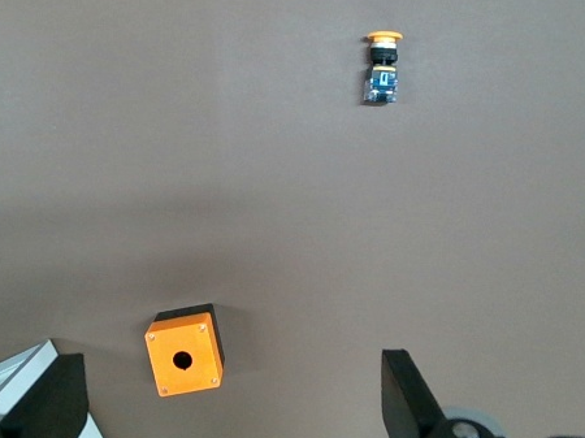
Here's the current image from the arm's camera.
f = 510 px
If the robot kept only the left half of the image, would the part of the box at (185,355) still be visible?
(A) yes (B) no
A
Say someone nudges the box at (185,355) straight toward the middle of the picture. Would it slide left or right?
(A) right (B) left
A
